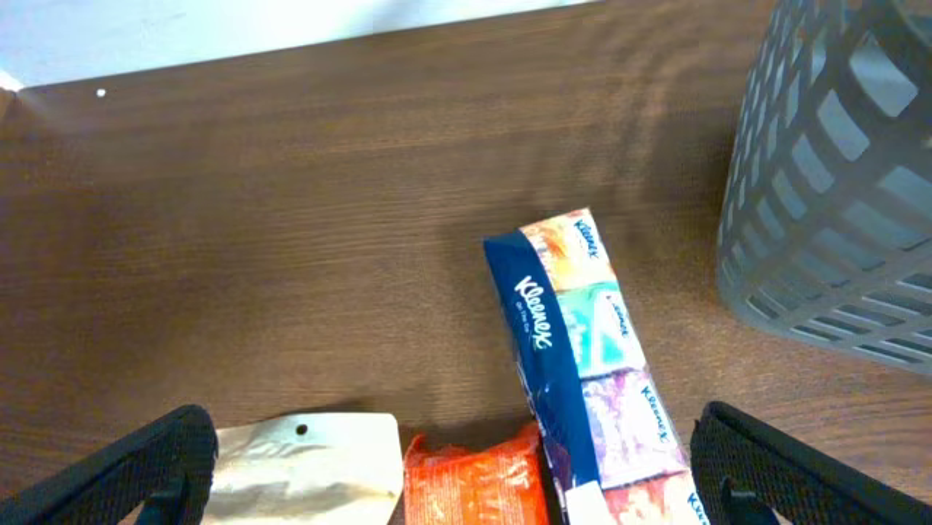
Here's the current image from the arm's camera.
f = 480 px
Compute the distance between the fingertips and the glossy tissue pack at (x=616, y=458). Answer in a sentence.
The gap is 7.0 inches.

